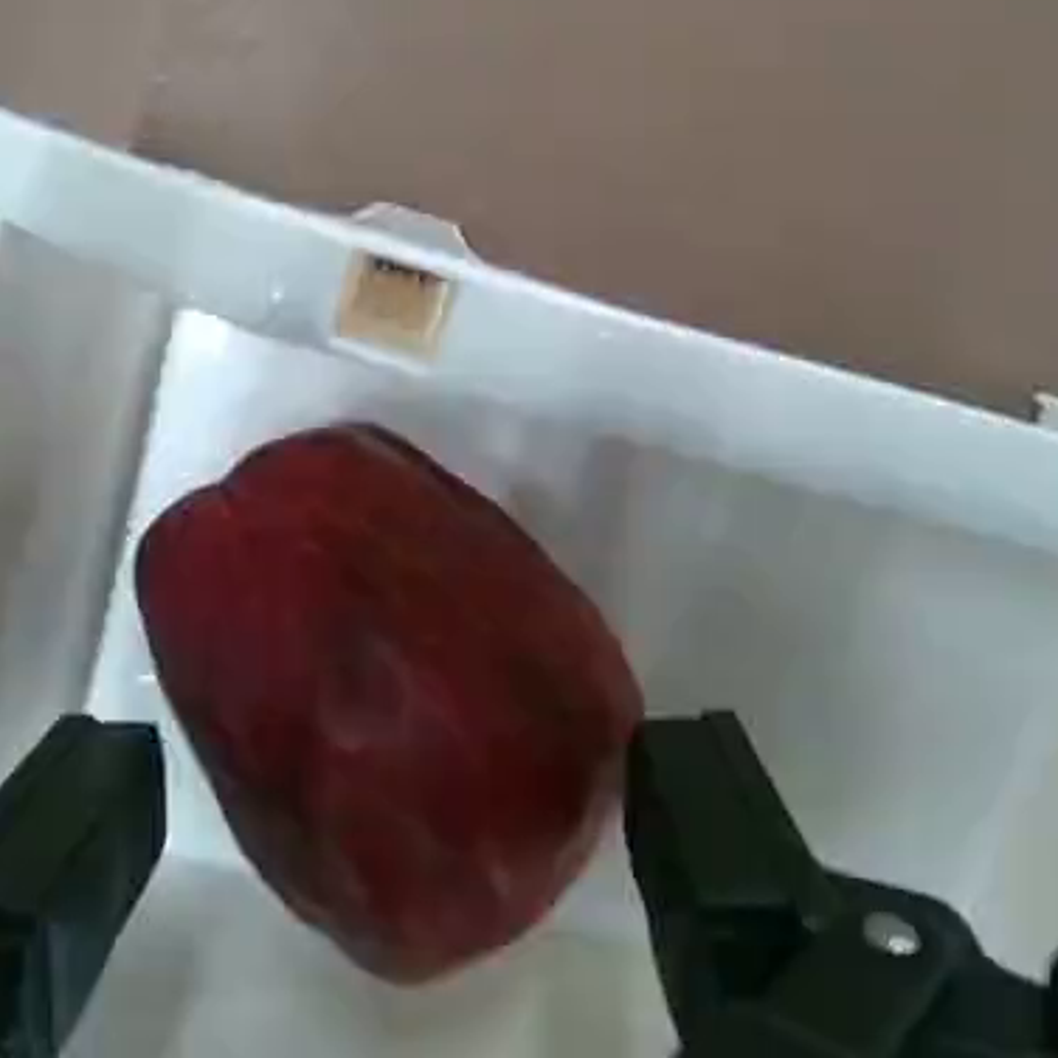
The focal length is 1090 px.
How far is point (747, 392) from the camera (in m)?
0.10
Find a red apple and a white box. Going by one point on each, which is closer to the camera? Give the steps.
Red apple: pixel (386, 679), depth ≈ 14.2 cm
White box: pixel (690, 381), depth ≈ 9.9 cm
Compare the depths: 9.9 < 14.2
Answer: white box
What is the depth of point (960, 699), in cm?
22.7
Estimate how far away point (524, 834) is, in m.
0.14
